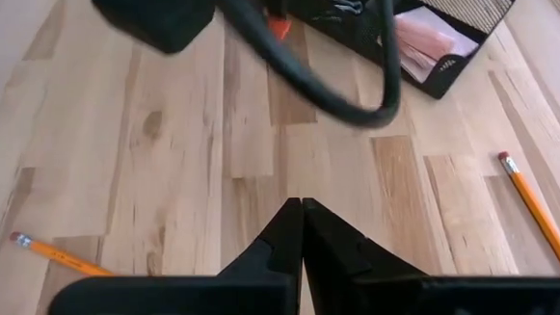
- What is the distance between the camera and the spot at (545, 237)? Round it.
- Around 0.25m
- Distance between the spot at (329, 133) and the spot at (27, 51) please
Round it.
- Around 0.33m
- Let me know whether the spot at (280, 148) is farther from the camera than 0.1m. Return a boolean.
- True
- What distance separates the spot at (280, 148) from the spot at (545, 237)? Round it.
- Around 0.22m
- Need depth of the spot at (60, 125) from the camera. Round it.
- Around 0.28m
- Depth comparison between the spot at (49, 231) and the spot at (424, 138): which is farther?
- The spot at (424, 138)
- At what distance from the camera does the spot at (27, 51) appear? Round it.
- Around 0.32m
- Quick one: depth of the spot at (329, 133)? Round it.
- Around 0.28m
